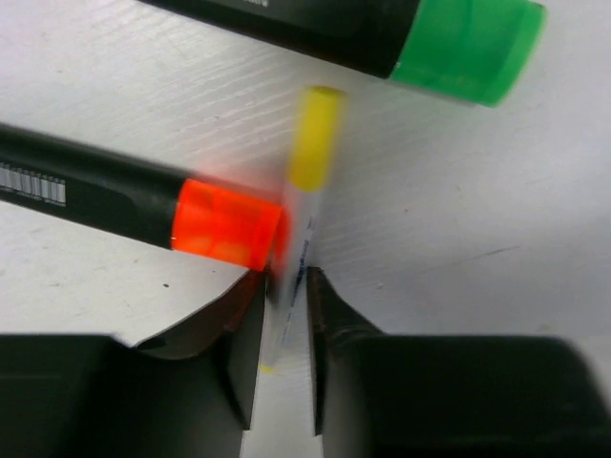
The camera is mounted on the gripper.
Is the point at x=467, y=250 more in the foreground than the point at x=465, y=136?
no
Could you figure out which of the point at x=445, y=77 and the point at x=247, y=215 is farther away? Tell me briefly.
The point at x=247, y=215.
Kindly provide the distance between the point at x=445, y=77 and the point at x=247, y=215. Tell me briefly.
Looks like 6.8 cm.
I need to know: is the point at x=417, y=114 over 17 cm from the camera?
no
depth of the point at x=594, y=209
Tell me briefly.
13.3 cm or so.
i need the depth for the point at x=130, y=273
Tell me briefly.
Roughly 15.1 cm from the viewpoint.
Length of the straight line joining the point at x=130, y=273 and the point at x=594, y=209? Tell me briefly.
Roughly 17.7 cm.
